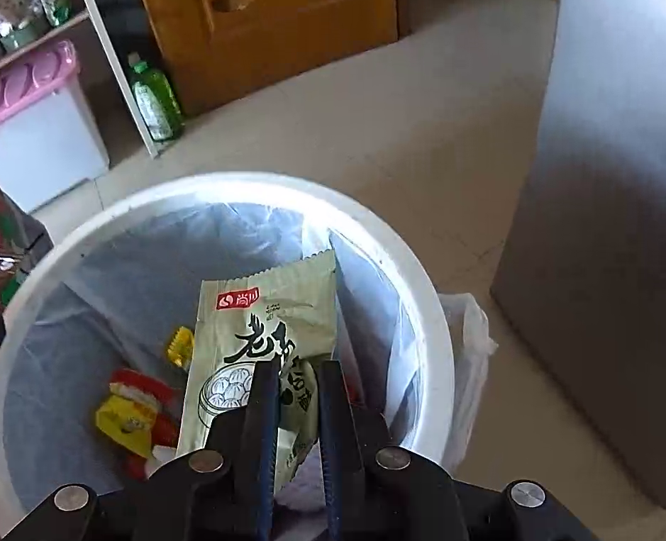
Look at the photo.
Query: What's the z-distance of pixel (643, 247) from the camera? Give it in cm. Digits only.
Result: 36.3
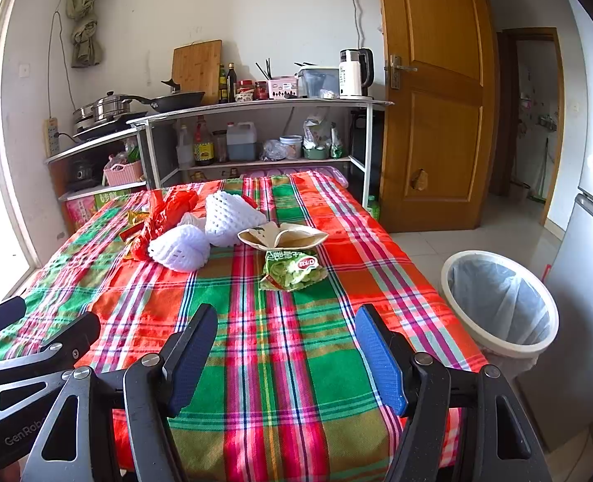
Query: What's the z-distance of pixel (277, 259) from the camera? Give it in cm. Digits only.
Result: 25.1
